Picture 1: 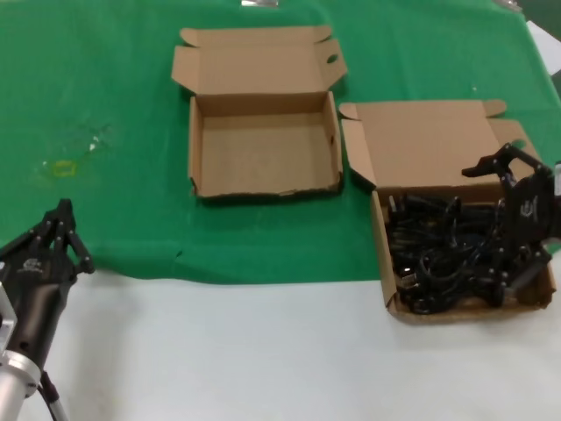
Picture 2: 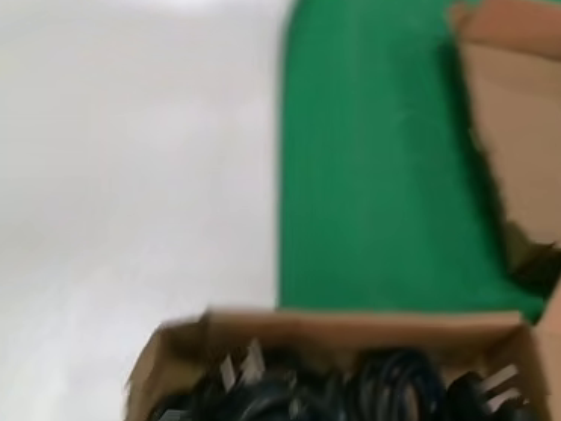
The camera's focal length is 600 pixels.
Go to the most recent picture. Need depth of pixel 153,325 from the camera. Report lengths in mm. 347
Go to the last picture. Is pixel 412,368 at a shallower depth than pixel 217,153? yes
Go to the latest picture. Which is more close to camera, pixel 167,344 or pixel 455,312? pixel 167,344
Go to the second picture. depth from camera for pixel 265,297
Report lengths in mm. 367
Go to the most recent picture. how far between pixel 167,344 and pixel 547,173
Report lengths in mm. 330
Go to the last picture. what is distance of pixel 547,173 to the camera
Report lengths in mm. 464
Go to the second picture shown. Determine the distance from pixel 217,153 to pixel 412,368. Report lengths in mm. 191
